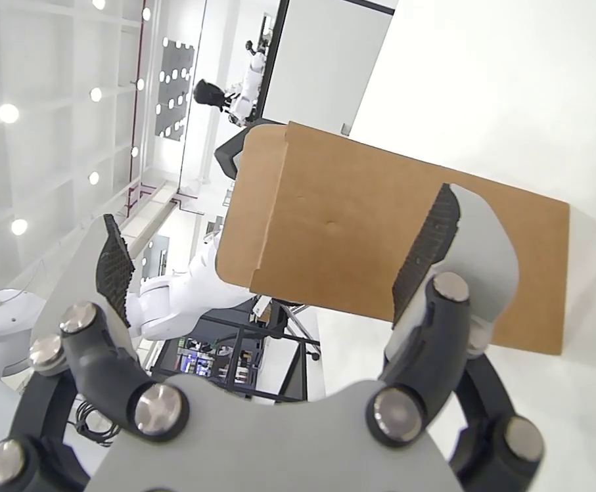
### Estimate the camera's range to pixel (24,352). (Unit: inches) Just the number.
20.3

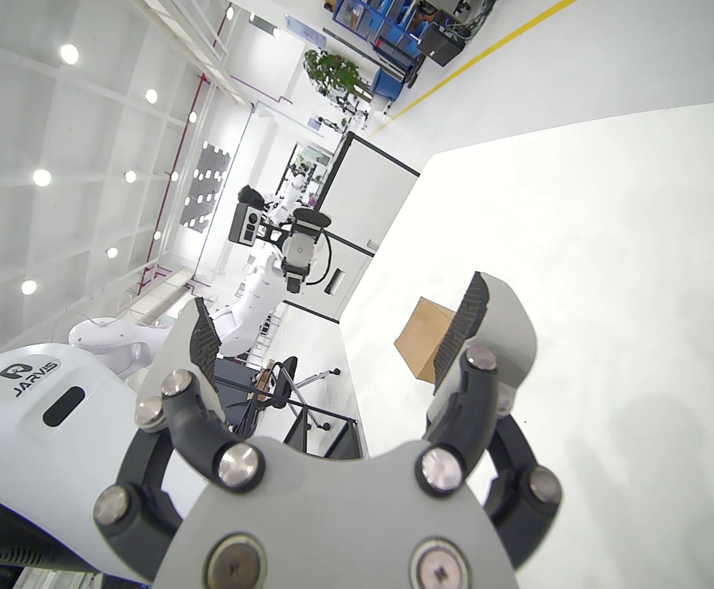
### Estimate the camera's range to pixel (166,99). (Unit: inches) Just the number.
167.6

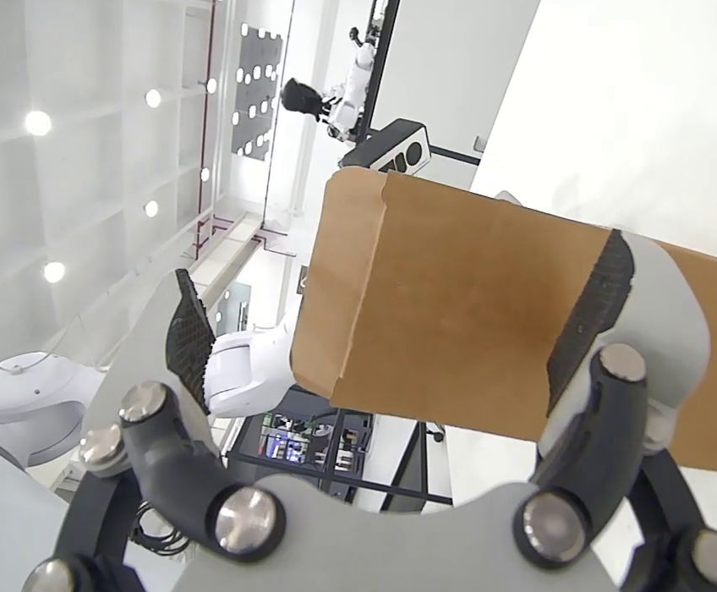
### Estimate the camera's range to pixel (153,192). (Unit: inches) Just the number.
216.3

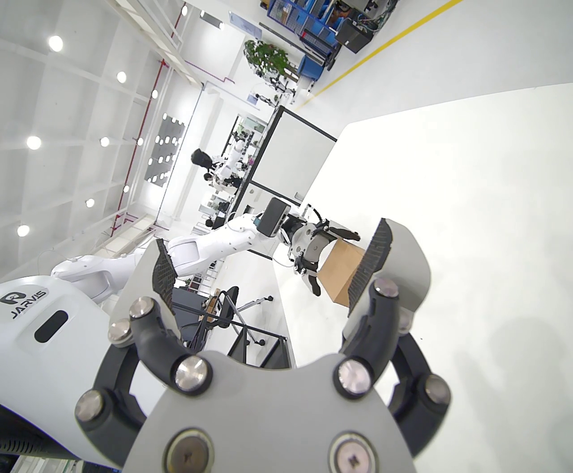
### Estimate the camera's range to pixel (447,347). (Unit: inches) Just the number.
8.8

